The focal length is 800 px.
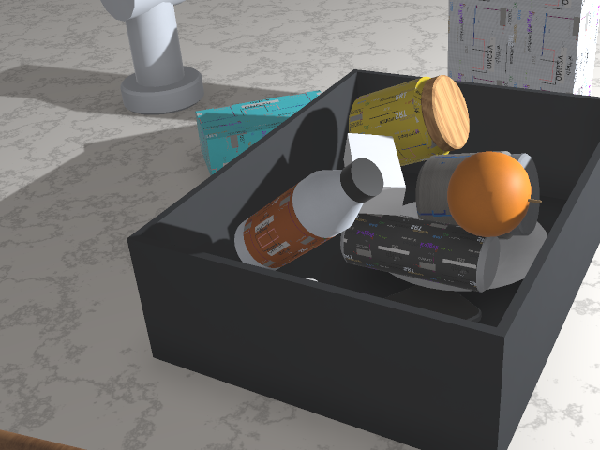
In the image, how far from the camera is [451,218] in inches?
29.03

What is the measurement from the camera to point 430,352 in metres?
0.519

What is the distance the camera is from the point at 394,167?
2.380ft

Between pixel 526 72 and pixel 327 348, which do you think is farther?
pixel 526 72

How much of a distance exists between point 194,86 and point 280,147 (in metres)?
0.426

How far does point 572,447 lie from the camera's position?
55.9 cm

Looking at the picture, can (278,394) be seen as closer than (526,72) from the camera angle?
Yes

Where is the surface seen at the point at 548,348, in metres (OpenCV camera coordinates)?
(0.199, 0.098, 0.635)

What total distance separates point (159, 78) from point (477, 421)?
2.583 ft

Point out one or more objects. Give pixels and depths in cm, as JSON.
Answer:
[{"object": "block", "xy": [388, 166], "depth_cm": 72.6}, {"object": "can", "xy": [422, 250], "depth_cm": 68.2}]

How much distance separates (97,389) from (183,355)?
0.075m

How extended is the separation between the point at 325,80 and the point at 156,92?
0.264m

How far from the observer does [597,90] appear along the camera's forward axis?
3.644ft

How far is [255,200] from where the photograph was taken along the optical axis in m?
0.765

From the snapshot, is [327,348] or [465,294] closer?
[327,348]

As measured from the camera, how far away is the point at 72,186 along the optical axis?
3.221 feet

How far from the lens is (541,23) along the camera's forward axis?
0.904 m

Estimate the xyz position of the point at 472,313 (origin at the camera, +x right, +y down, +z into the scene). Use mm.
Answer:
(147, 76, 681)
